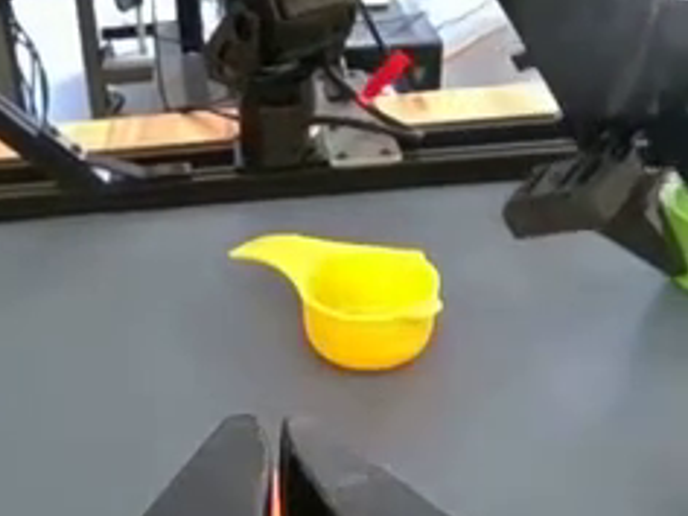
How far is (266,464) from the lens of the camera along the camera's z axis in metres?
0.09

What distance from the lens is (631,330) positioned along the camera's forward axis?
53.0 cm

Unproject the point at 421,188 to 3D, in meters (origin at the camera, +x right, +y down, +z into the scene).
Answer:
(0.052, -0.049, 0.695)

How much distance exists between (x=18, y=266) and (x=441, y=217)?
28.4cm

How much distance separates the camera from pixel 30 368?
0.50 meters

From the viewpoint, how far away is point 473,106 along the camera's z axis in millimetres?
821

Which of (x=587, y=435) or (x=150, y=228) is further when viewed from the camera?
(x=150, y=228)

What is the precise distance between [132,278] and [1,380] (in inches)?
4.80

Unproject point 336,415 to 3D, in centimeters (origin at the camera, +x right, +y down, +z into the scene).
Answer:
(-0.5, 7.8, 46.6)

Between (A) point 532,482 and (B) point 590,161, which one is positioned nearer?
(A) point 532,482

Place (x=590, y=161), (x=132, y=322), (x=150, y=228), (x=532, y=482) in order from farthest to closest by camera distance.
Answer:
(x=150, y=228), (x=132, y=322), (x=590, y=161), (x=532, y=482)

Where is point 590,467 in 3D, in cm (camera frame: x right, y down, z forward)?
(10.7, 9.3, 43.3)

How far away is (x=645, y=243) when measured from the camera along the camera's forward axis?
52.3 cm

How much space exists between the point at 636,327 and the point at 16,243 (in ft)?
1.31

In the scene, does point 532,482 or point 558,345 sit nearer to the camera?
point 532,482

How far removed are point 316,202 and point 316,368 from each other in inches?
7.85

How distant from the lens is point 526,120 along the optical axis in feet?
2.47

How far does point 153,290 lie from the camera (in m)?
0.57

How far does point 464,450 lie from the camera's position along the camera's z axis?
1.459ft

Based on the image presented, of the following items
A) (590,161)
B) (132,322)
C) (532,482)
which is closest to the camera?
(532,482)

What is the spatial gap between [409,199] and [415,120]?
0.453 feet

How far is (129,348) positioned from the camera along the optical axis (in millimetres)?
520

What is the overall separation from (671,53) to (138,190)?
365 millimetres
